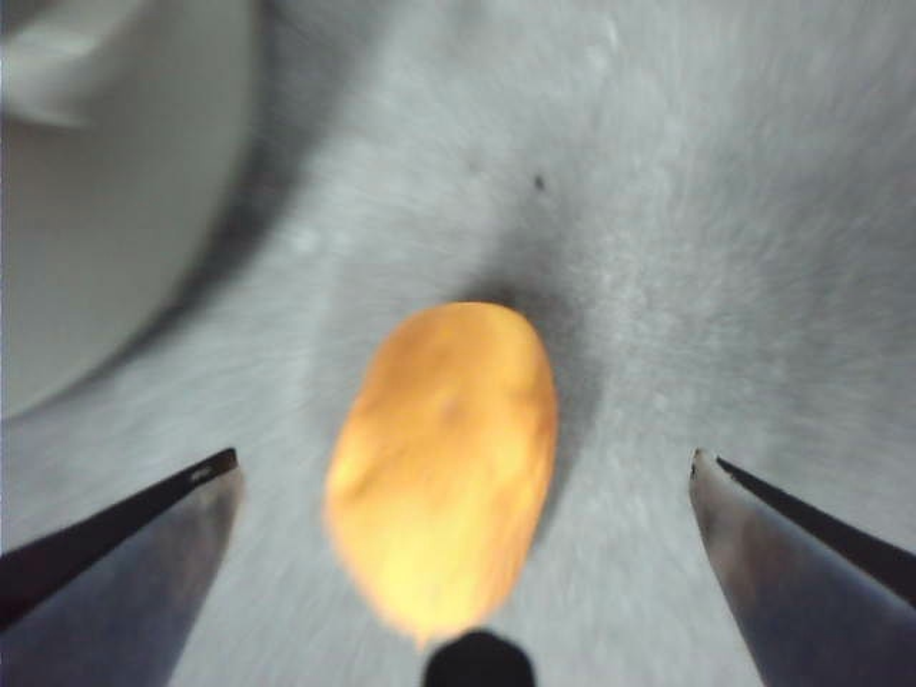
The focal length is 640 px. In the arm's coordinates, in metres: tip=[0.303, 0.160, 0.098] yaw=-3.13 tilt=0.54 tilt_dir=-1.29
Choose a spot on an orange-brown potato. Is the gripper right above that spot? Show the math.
Orange-brown potato: pixel (440, 471)
Where the gripper would land: (483, 462)
Gap right in the image: about -0.010 m
Gap up in the image: about -0.003 m
Image right, in the arm's axes = (cos(yaw), sin(yaw)) = (cos(-3.13), sin(-3.13)) = (-1.000, -0.012)
Image up, in the arm's axes = (-sin(yaw), cos(yaw)) = (0.012, -1.000)
Move = gap right * image right + gap up * image up = -0.010 * (-1.000, -0.012) + (-0.003) * (0.012, -1.000) = (0.010, 0.003) m
Goal = tip + move = (0.303, 0.160) + (0.010, 0.003) = (0.313, 0.163) m
Distance to move = sqrt(0.010^2 + 0.003^2) = 0.010 m
Lined up (within 0.02 m)? 0.010 < 0.02, so yes
